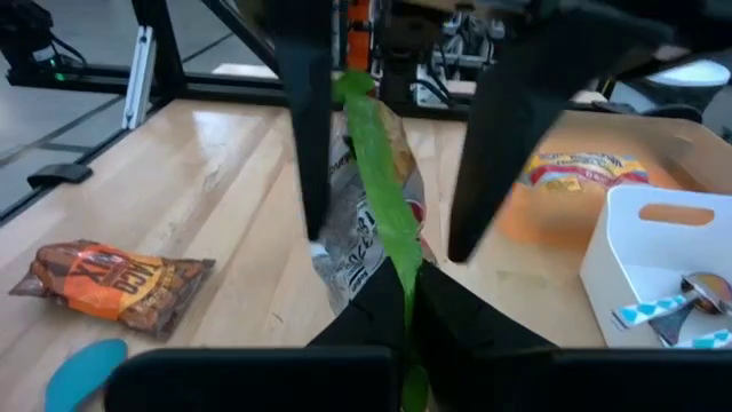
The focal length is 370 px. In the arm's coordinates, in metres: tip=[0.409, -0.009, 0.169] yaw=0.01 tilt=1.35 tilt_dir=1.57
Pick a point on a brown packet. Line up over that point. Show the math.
Brown packet: at (128, 287)
Where the gripper would land: (404, 270)
Error right in the image ≈ -0.186 m
Error up in the image ≈ 0.116 m (as if seen from straight overhead; perspective puts the point's pixel below the landing spot)
Image right, in the arm's axes = (cos(yaw), sin(yaw)) = (cos(0.01), sin(0.01)) = (1.000, 0.010)
Image up, in the arm's axes = (-sin(yaw), cos(yaw)) = (-0.010, 1.000)
Move = error right * image right + error up * image up = -0.186 * (1.000, 0.010) + 0.116 * (-0.010, 1.000) = (-0.187, 0.114) m
New position = tip + move = (0.409, -0.009) + (-0.187, 0.114) = (0.222, 0.105) m
Length of the move = sqrt((-0.187)^2 + 0.114^2) = 0.219 m
Lined up to begin with (within 0.02 m)? 0.219 >= 0.02, so no
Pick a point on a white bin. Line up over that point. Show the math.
White bin: at (644, 252)
Where the gripper would land: (404, 270)
Error right in the image ≈ 0.240 m
Error up in the image ≈ 0.171 m
Image right, in the arm's axes = (cos(yaw), sin(yaw)) = (cos(0.01), sin(0.01)) = (1.000, 0.010)
Image up, in the arm's axes = (-sin(yaw), cos(yaw)) = (-0.010, 1.000)
Move = error right * image right + error up * image up = 0.240 * (1.000, 0.010) + 0.171 * (-0.010, 1.000) = (0.238, 0.173) m
New position = tip + move = (0.409, -0.009) + (0.238, 0.173) = (0.647, 0.164) m
Length of the move = sqrt(0.238^2 + 0.173^2) = 0.294 m
Lined up to begin with (within 0.02 m)? 0.294 >= 0.02, so no
